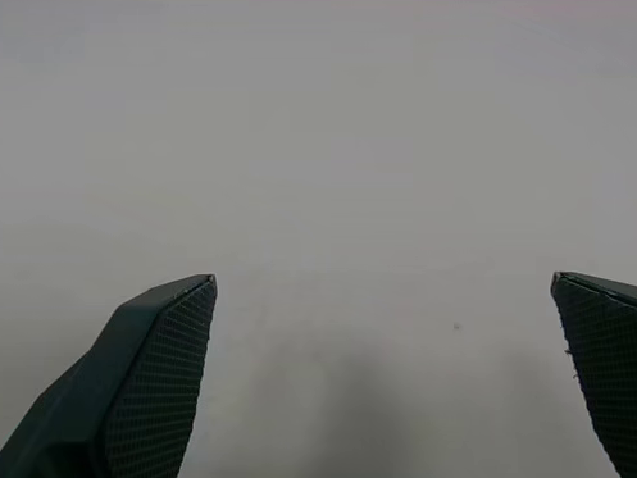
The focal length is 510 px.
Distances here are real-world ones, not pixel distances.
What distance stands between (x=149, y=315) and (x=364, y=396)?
0.290 ft

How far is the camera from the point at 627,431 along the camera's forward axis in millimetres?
76

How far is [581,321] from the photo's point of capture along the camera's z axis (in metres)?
0.090

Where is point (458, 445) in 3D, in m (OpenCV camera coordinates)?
(0.037, 0.054, 0.131)

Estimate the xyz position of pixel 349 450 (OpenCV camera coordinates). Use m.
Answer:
(0.008, 0.057, 0.136)

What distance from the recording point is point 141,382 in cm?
6.8

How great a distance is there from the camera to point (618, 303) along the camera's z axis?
3.11 inches

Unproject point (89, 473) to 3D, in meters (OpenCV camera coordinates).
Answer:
(-0.026, 0.027, 0.058)

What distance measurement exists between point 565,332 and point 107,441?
81 mm

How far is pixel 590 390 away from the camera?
3.39 inches

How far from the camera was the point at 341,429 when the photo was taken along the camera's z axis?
0.461 feet

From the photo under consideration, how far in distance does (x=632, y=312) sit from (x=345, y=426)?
0.287 feet

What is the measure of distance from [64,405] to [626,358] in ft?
0.263

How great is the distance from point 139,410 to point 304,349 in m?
0.095

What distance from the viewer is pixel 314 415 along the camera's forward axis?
14.3 centimetres

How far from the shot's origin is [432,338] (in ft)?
0.517

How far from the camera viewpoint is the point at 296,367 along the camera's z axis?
0.507 feet
